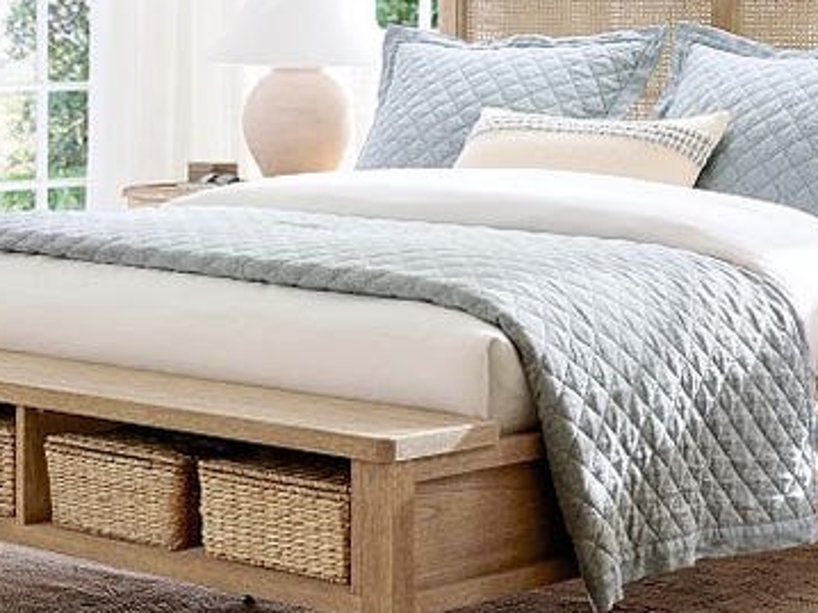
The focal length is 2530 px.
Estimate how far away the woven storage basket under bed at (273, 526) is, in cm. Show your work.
Edges: (198, 519), (350, 519)
Physical span ~ 21.4 cm
Apparent span = 350 - 198 = 152 px
Distance = focal length * physical span / apparent span = 2530 * 21.4 / 152 = 356.2 cm
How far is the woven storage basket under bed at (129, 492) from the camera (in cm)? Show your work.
Edges: (48, 489), (195, 489)
Physical span ~ 22.2 cm
Apparent span = 195 - 48 = 147 px
Distance = focal length * physical span / apparent span = 2530 * 22.2 / 147 = 382.1 cm
